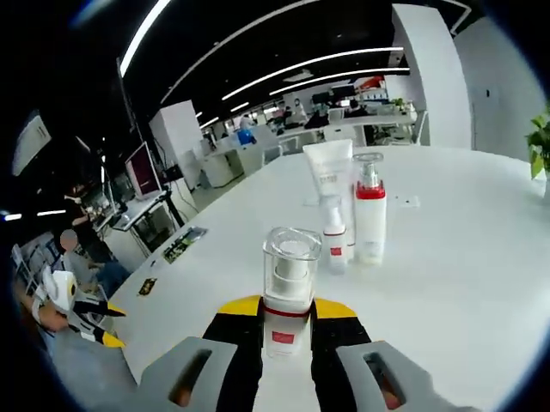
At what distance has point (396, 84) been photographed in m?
3.580

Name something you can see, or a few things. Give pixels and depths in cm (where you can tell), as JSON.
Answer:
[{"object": "white round table", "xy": [447, 283]}, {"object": "clear-capped pump bottle", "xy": [290, 290]}, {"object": "white tube", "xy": [332, 167], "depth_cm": 21.0}, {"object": "red-collared pump bottle", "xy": [369, 209], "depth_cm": 20.0}]

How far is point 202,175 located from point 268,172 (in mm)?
3538

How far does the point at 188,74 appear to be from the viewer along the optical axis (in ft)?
7.916

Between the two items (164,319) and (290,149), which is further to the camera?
(290,149)

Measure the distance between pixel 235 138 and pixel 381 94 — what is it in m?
4.512

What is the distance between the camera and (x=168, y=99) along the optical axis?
306.9 cm

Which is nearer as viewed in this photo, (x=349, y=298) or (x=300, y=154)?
(x=349, y=298)

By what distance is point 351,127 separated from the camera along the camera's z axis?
1933 mm

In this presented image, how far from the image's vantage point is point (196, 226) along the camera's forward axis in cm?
56.5

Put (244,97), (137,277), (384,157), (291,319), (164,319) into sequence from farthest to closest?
(244,97) → (384,157) → (137,277) → (164,319) → (291,319)

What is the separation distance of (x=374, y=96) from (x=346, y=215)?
5840mm

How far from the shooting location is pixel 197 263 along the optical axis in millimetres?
380

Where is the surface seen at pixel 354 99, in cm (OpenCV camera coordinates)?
(164.3, -281.5, 351.9)

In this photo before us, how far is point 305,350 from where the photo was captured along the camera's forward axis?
0.568 feet

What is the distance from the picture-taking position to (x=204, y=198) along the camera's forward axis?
3254 mm

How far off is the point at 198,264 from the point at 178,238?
217mm

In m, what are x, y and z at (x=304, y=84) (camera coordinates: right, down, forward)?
(0.565, -4.105, 4.601)
